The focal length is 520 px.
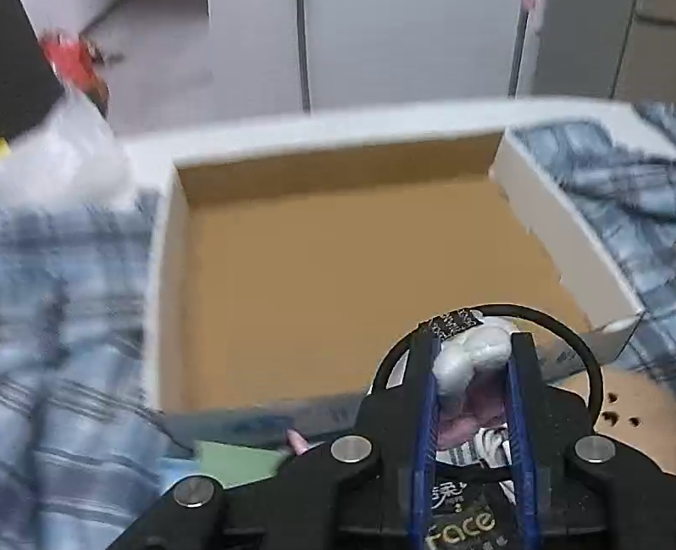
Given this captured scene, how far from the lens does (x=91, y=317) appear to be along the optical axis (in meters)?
0.270

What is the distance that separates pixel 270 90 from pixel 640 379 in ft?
4.468

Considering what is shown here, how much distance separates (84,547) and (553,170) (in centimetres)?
40.5

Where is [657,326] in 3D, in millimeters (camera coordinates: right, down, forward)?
(190, 36, 271)

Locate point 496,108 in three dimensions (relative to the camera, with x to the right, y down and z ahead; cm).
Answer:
(15.3, -16.4, 47.7)

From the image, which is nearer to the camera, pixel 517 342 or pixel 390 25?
pixel 517 342

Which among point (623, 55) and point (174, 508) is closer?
point (174, 508)

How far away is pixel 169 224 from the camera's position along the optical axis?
0.970 feet

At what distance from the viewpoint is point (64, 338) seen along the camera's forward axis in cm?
26.0

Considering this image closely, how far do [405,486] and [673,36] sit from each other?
114.7 cm

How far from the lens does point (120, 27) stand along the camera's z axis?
115.65 inches

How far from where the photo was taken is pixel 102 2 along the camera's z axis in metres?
3.057

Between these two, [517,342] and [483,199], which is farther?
[483,199]

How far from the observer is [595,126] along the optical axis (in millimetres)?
441

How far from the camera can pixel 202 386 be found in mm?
260

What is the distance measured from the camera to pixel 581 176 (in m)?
0.361

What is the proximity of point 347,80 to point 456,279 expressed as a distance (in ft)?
4.001
